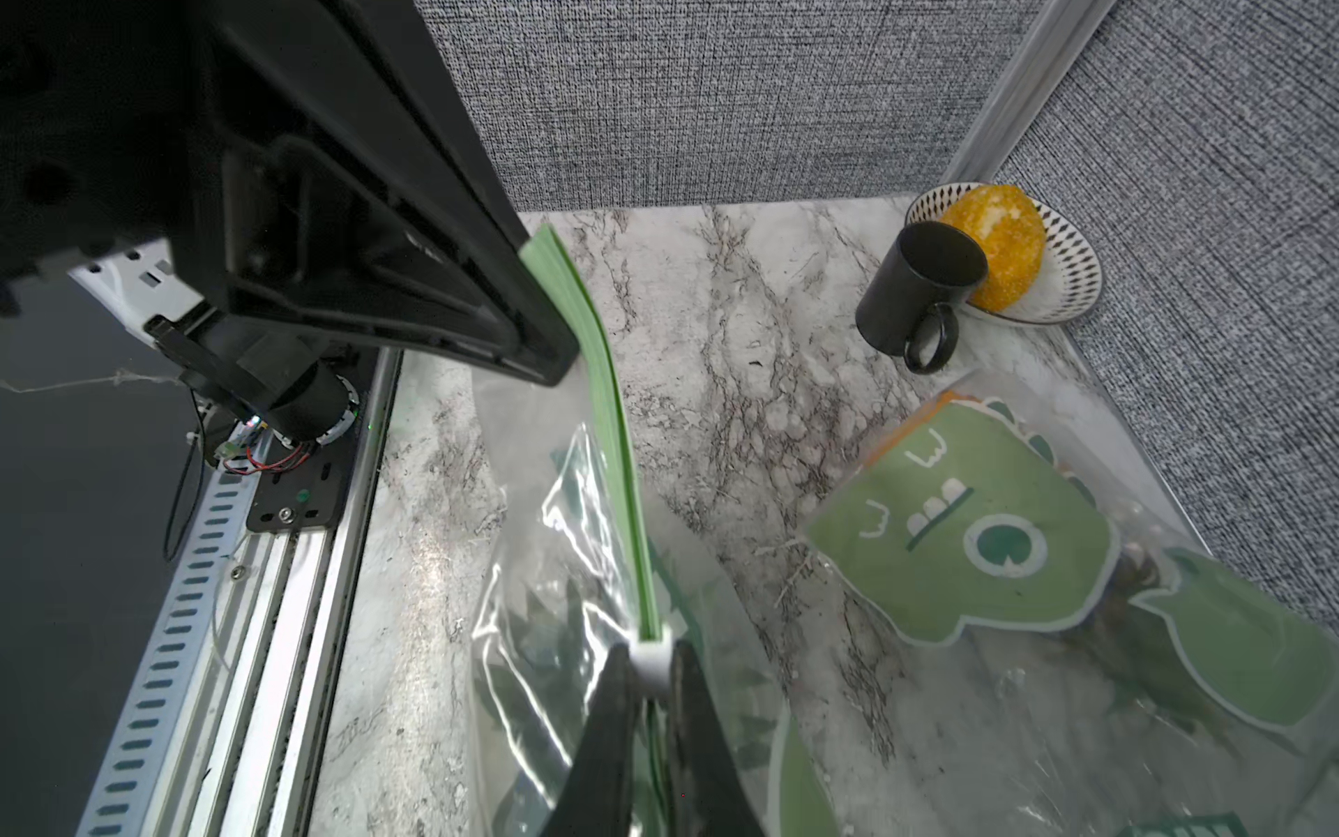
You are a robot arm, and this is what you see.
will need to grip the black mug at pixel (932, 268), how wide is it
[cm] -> roughly 7.5 cm
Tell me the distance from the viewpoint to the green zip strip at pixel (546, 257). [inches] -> About 3.9 in.
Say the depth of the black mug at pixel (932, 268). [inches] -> Somewhere near 18.0 in.
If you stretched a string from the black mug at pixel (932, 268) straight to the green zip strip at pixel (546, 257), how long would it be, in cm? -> I'd say 47.4 cm.
